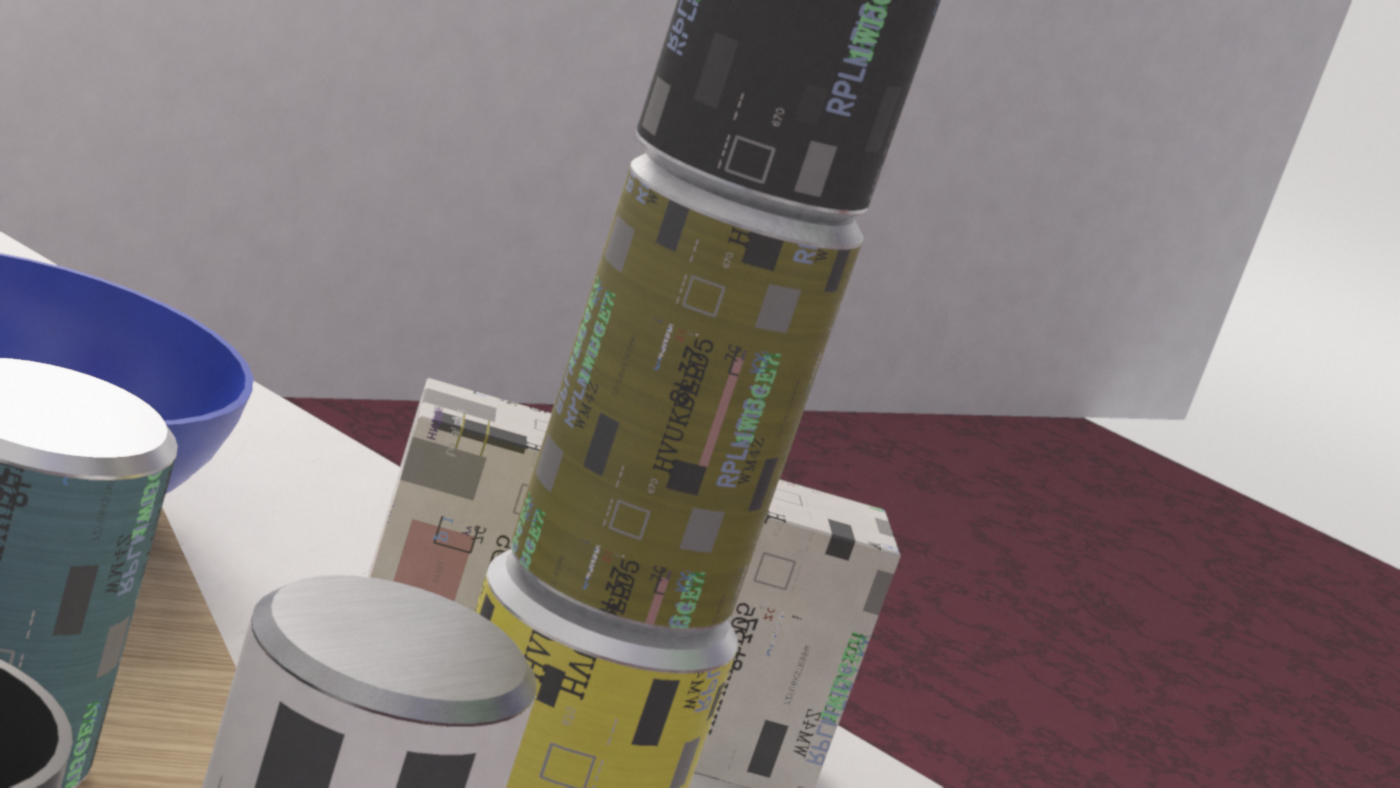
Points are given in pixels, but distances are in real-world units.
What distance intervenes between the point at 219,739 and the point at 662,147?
18.8cm

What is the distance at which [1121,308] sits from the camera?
5.288 metres

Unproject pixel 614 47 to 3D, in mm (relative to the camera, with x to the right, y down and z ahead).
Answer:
(-144, -582, 3963)

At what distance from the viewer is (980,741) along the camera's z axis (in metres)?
3.374

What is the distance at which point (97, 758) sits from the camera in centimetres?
70.7

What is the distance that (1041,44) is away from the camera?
15.443 ft

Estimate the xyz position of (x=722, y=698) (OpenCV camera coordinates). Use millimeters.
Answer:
(8, 106, 824)

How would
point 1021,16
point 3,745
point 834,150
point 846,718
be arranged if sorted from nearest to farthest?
point 3,745 < point 834,150 < point 846,718 < point 1021,16

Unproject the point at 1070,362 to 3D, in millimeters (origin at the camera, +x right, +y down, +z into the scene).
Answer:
(824, -70, 5246)

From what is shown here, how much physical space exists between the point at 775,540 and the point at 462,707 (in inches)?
9.97

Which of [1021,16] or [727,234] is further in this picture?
[1021,16]

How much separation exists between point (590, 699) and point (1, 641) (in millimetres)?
160

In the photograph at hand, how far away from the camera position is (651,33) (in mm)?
4005

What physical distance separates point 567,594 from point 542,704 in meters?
0.030

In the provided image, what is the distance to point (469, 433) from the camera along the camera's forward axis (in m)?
0.790

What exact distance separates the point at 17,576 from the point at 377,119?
3.121 m

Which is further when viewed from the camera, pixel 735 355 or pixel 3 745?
pixel 735 355

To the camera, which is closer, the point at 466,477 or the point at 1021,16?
the point at 466,477

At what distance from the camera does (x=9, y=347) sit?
3.029 feet

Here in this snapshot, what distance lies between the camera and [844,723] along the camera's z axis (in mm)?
3280

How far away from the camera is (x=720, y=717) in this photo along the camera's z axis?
0.826m

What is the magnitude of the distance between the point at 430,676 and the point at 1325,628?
4.060 meters

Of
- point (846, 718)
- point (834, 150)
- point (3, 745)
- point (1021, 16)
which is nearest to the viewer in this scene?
point (3, 745)
